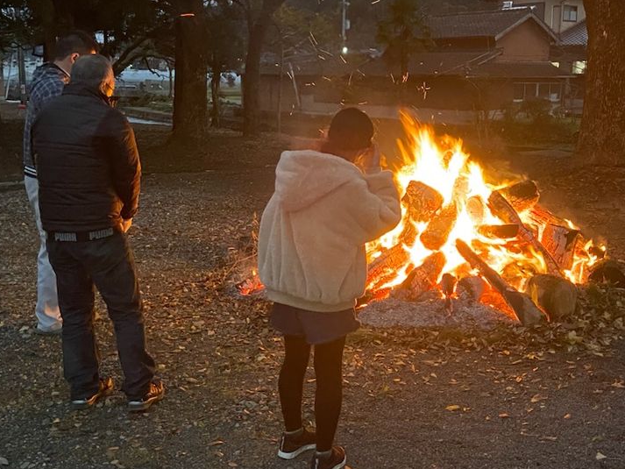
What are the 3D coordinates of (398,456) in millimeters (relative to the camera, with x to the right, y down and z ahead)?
(449, 1151, 4117)

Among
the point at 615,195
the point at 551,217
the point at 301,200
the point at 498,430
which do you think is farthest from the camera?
the point at 615,195

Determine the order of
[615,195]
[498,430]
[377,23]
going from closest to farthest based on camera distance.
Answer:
[498,430] → [615,195] → [377,23]

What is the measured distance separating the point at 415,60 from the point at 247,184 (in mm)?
26035

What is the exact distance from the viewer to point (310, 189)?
3.50 metres

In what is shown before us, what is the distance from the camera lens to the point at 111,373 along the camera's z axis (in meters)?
5.35

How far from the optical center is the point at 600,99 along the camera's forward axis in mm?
13032

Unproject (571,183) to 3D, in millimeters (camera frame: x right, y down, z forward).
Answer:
(4314, -844, 12807)

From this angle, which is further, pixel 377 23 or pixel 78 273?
pixel 377 23

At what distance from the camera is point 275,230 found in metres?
3.68

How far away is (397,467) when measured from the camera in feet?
13.1

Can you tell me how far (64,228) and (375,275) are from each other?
9.39 feet

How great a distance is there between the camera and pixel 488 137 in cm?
2277

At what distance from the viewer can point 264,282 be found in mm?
3723

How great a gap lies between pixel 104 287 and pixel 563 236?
13.9 feet

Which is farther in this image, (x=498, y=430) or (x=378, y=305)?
(x=378, y=305)

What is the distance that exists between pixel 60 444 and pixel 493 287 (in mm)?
3456

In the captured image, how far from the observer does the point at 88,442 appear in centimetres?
441

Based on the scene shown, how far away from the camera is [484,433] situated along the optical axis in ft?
14.2

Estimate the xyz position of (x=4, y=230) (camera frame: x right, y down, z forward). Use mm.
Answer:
(-3787, -62, 10137)

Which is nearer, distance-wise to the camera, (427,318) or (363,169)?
(363,169)

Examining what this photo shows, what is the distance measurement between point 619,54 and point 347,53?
36.5 metres

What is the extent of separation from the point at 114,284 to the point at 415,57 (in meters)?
36.0
